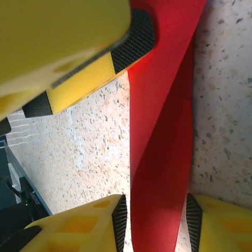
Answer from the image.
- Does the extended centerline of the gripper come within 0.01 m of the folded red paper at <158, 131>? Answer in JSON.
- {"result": false}
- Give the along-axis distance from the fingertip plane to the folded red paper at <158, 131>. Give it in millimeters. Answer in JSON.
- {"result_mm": 14}
